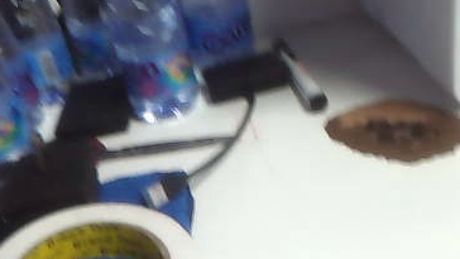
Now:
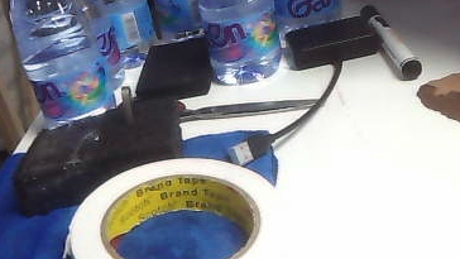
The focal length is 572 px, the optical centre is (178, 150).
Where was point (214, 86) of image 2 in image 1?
[134, 124]
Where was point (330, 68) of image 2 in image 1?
[244, 103]
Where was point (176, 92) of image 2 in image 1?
[94, 133]
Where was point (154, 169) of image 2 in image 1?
[67, 218]
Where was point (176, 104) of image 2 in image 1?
[92, 147]
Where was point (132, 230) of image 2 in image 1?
out of view
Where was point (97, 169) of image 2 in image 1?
[9, 220]
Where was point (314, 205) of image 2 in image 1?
[228, 243]
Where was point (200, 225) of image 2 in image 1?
out of view
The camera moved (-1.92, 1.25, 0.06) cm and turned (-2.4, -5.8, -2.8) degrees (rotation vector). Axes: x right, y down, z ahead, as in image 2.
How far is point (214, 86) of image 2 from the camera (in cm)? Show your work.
Match in image 1: (134, 124)
Lens distortion: small
Corrected for the turn = (134, 124) rotated by (2.4, 5.8, 2.8) degrees = (194, 99)
Parallax in x = 194 − 214 = -20 px
Pixels from centre = 194 − 178 = 16 px
Depth = (focal length × move right − pixels from centre × move ahead) / parallax = (572 × (-1.92) − 16 × 0.06) / (-20) = (-1098.24 − 0.96) / (-20) = -1099.2 / (-20) = 55.0 cm
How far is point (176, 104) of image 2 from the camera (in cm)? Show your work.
Match in image 1: (92, 147)
Lens distortion: small
Corrected for the turn = (92, 147) rotated by (2.4, 5.8, 2.8) degrees = (151, 120)
Parallax in x = 151 − 176 = -25 px
Pixels from centre = 151 − 178 = -27 px
Depth = (focal length × move right − pixels from centre × move ahead) / parallax = (572 × (-1.92) − (-27) × 0.06) / (-25) = (-1098.24 − (-1.62)) / (-25) = -1096.62 / (-25) = 43.9 cm
